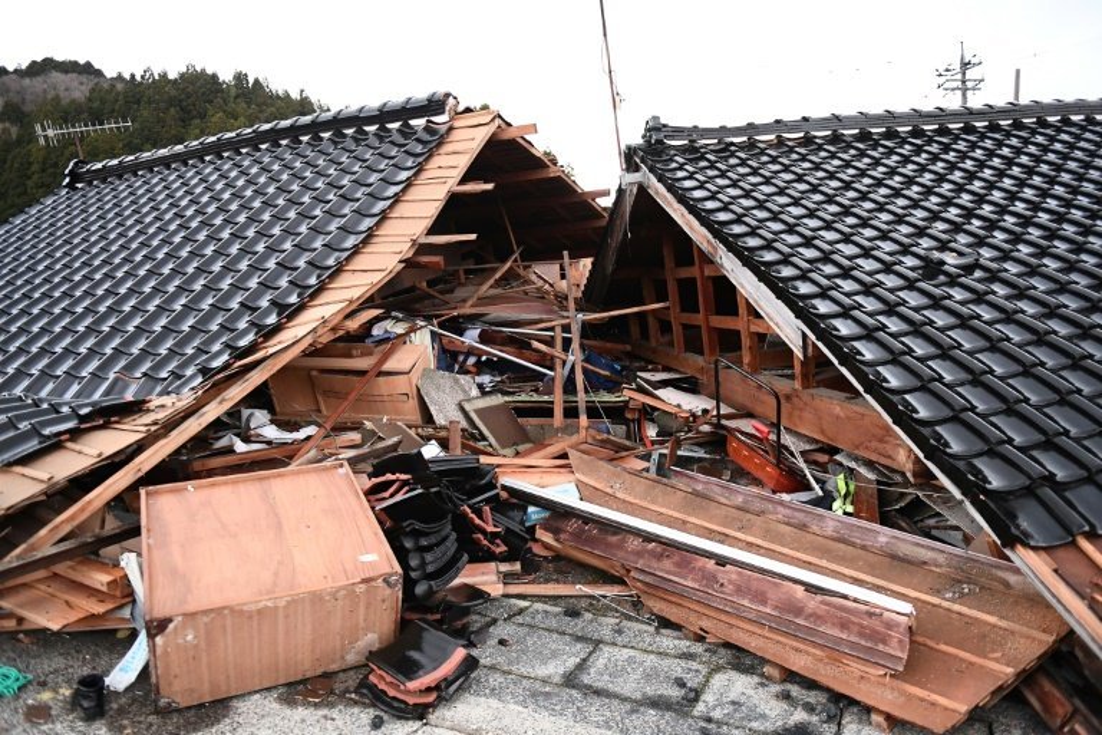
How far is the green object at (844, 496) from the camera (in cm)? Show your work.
Edge pixels: (844, 471), (843, 515)
Physical size: about 34.4 cm
Size in pixels = sqrt((844 - 843)^2 + (515 - 471)^2) = 44 px
Focal length: about 800 px
Depth = focal length * physical size / size in pixels = 800 * 34.4 / 44 = 625.5 cm
